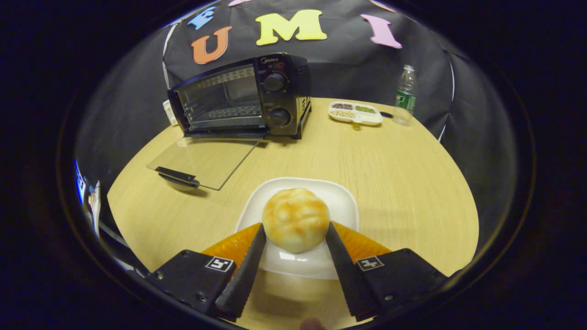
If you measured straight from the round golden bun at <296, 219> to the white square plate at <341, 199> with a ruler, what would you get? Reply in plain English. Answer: Straight-line distance, the round golden bun at <296, 219> to the white square plate at <341, 199>: 8.7 centimeters.
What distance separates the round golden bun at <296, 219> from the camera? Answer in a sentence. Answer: Seen from the camera, the round golden bun at <296, 219> lies at a depth of 12.3 centimeters.
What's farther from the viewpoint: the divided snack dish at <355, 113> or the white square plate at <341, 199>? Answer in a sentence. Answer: Looking at the divided snack dish at <355, 113> and the white square plate at <341, 199>, the one further back is the divided snack dish.
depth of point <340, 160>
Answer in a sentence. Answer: From the lens, point <340, 160> is about 24.5 centimeters away.
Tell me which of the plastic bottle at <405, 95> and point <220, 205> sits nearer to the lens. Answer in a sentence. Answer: The nearer to the camera, of the plastic bottle at <405, 95> and point <220, 205>, is point <220, 205>.
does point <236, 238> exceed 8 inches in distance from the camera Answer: no
